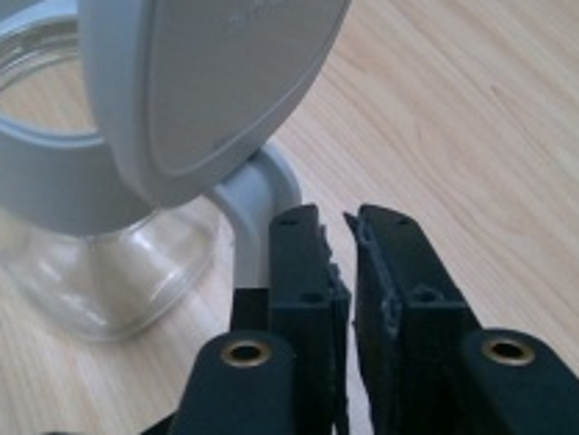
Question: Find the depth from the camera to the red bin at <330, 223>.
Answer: Not in view

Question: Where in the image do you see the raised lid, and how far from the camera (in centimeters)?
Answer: <234, 12>, 10.6 cm

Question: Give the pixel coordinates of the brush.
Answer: No brush in view

